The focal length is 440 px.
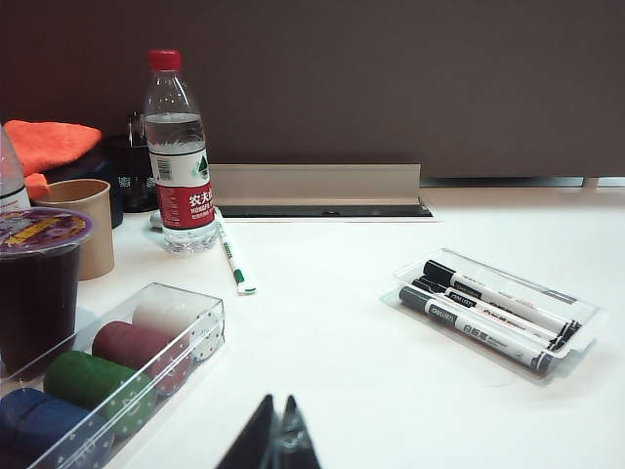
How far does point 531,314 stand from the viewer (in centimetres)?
38.8

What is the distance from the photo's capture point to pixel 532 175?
754 millimetres

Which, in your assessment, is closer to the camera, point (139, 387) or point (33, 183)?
point (139, 387)

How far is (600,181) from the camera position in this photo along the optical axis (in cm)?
79.3

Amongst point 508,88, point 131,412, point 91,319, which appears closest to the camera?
point 131,412

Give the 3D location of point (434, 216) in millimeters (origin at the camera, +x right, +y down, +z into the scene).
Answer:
(167, -28, 651)

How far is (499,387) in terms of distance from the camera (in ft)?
1.103

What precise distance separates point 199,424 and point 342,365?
0.378 feet

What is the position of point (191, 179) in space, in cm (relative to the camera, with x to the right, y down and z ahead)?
(-14.4, -6.3, 49.7)

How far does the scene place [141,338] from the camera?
0.327m

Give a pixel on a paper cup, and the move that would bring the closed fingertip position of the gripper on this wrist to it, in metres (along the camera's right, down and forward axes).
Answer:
(86, 223), offset (-0.169, -0.047, 0.243)

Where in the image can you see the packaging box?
[584,314]

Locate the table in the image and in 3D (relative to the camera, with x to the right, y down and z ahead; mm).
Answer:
[341, 332], at (18, 87, 396)

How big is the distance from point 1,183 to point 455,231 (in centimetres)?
50.5

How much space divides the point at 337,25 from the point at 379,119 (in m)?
0.150

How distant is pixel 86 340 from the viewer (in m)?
0.344

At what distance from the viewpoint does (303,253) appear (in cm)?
54.1

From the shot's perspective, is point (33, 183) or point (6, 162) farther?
point (33, 183)

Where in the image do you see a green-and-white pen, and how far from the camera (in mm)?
(232, 262), 507 mm

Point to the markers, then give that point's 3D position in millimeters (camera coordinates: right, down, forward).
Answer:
[488, 314], at (150, 70, 397)

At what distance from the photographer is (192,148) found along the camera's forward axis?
0.486 meters

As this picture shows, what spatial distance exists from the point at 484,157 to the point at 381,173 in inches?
7.11
